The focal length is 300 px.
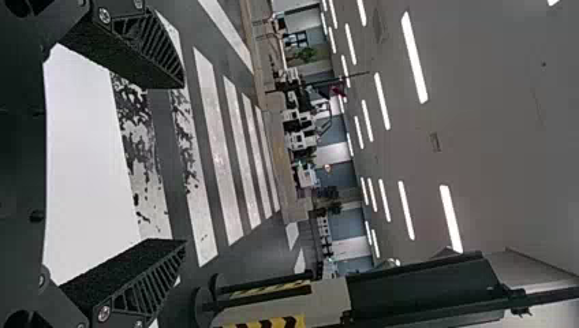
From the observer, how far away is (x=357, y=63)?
832.1 cm

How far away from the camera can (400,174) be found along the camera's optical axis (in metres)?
6.106

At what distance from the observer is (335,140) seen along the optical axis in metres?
14.021

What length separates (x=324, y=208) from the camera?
13.723 m

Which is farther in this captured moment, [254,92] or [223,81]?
[254,92]

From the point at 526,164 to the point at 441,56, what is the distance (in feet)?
5.268

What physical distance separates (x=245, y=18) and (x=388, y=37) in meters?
3.301

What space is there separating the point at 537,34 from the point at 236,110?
358.0 centimetres

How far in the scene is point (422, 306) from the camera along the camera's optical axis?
1432 millimetres

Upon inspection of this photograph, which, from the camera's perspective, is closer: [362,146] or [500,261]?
[500,261]

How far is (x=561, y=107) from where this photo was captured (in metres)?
1.838

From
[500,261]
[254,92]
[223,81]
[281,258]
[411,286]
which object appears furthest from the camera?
[254,92]

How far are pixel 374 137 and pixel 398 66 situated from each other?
10.122 ft

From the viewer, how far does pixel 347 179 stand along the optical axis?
45.371 feet

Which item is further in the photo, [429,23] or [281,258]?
[281,258]

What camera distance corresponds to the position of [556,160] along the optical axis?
1966 millimetres

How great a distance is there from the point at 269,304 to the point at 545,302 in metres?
1.883

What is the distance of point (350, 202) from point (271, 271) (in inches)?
379.78

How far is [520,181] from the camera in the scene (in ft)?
7.732

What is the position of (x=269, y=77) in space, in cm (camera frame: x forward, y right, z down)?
(713.2, -58.9, -205.7)

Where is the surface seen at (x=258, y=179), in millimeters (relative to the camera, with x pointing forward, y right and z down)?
(5032, -599, 288)

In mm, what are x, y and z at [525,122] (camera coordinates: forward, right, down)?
(2190, 1720, -301)

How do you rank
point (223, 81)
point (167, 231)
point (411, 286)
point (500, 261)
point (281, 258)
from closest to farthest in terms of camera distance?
1. point (411, 286)
2. point (167, 231)
3. point (500, 261)
4. point (223, 81)
5. point (281, 258)
